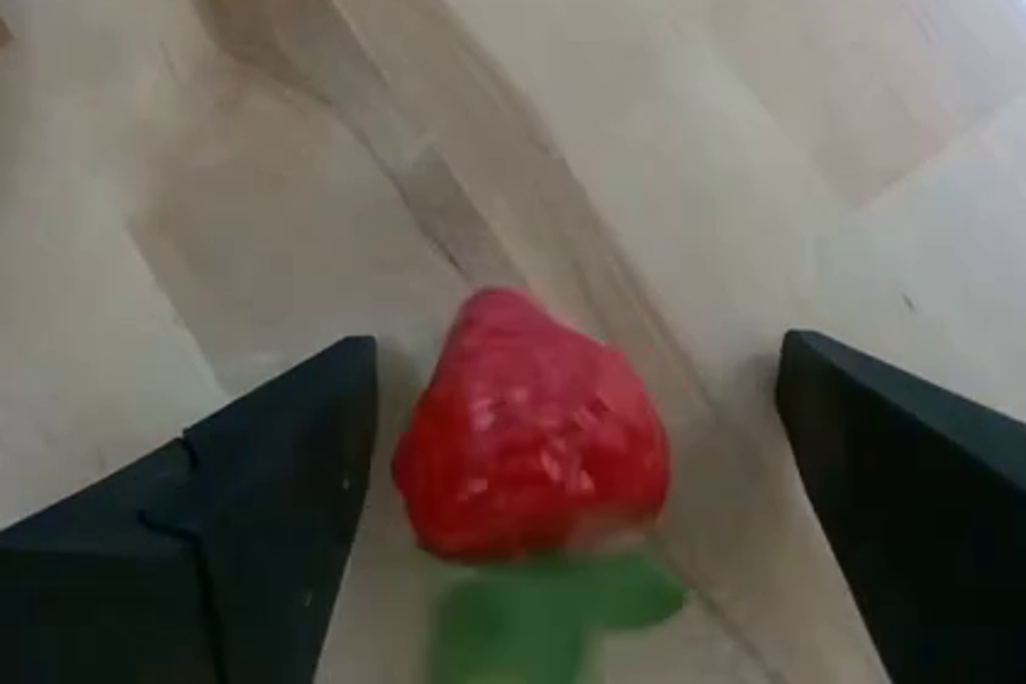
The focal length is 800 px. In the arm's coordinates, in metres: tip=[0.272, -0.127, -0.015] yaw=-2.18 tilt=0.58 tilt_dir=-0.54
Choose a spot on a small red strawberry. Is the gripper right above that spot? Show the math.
Small red strawberry: at (532, 427)
Going straight down, the gripper lands at: (598, 376)
Error right in the image ≈ -0.008 m
Error up in the image ≈ -0.007 m
Image right, in the arm's axes = (cos(yaw), sin(yaw)) = (cos(-2.18), sin(-2.18)) = (-0.572, -0.820)
Image up, in the arm's axes = (-sin(yaw), cos(yaw)) = (0.820, -0.572)
Move = error right × image right + error up × image up = -0.008 × (-0.572, -0.820) + (-0.007) × (0.820, -0.572) = (-0.001, 0.011) m
New position = tip + move = (0.272, -0.127) + (-0.001, 0.011) = (0.271, -0.116) m
Length of the move = √((-0.001)² + 0.011²) = 0.011 m
Lined up (within 0.02 m)? 0.011 < 0.02, so yes
